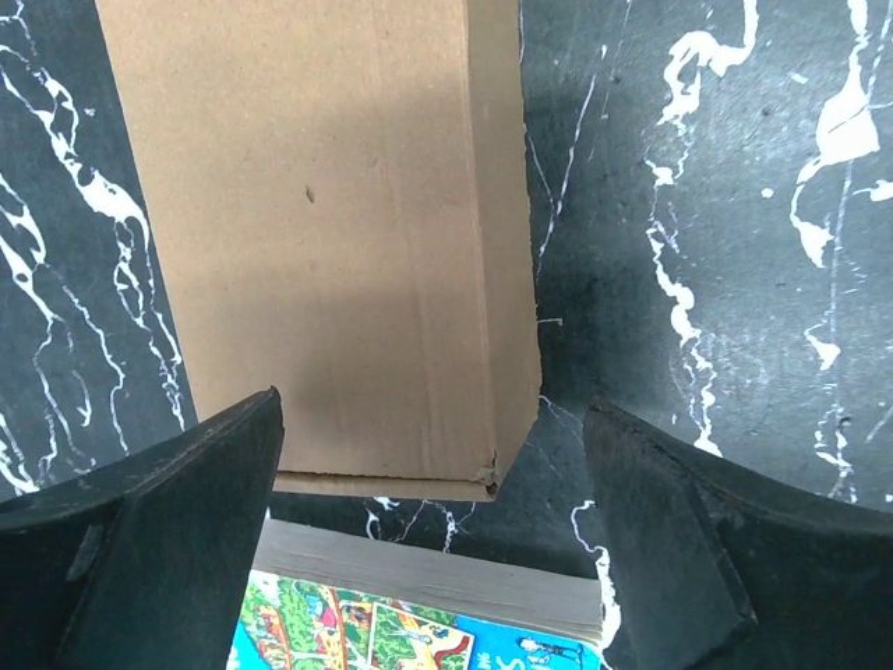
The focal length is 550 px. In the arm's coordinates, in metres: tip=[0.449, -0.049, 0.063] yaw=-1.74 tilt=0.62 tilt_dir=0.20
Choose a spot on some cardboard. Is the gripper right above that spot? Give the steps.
Cardboard: pixel (329, 145)
Where the gripper would land: (429, 408)
Error right in the picture ≈ -0.022 m
Error up in the picture ≈ 0.068 m
Picture right, in the arm's axes = (cos(yaw), sin(yaw)) = (cos(-1.74), sin(-1.74)) = (-0.168, -0.986)
Picture up, in the arm's axes = (-sin(yaw), cos(yaw)) = (0.986, -0.168)
Move = error right × picture right + error up × picture up = -0.022 × (-0.168, -0.986) + 0.068 × (0.986, -0.168) = (0.071, 0.010) m
Target = tip + move = (0.449, -0.049) + (0.071, 0.010) = (0.520, -0.039) m
Distance to move = √(0.071² + 0.010²) = 0.072 m
Lined up (within 0.02 m)? 0.072 ≥ 0.02, so no
